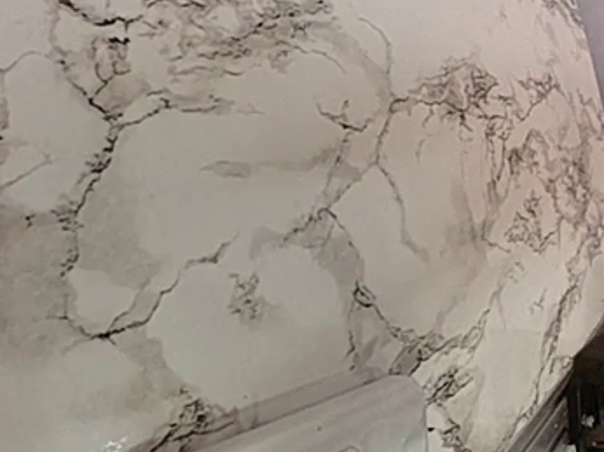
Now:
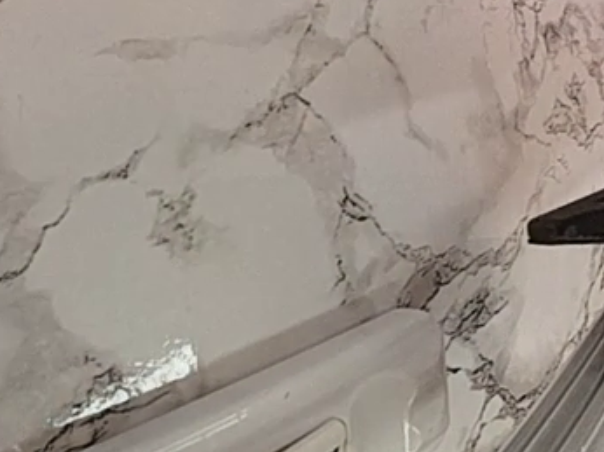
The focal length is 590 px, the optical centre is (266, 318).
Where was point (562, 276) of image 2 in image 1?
[517, 360]
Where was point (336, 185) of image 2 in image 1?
[350, 279]
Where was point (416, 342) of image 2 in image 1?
[406, 400]
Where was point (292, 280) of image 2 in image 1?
[318, 347]
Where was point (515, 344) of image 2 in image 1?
[477, 413]
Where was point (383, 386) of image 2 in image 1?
[383, 428]
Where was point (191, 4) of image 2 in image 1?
[262, 137]
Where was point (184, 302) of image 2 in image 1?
[247, 357]
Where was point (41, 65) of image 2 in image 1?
[165, 174]
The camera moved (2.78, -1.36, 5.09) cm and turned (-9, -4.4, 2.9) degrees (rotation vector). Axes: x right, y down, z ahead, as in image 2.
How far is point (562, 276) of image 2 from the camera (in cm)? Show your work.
In image 1: (517, 360)
Lens distortion: too large to triangulate
Estimated depth ≈ 27.2 cm
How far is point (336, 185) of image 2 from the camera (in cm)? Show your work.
In image 1: (350, 279)
Lens distortion: small
Corrected for the turn = (350, 279) rotated by (9, 4.4, -2.9) degrees = (395, 177)
Parallax in x = 395 - 336 = 59 px
Pixels from centre = 395 - 266 = 129 px
Depth = (focal length * move right - pixels from centre * move ahead) / parallax = (590 * 2.78 - 129 * 5.09) / 59 = (1640.2 - 656.61) / 59 = 983.59 / 59 = 16.7 cm
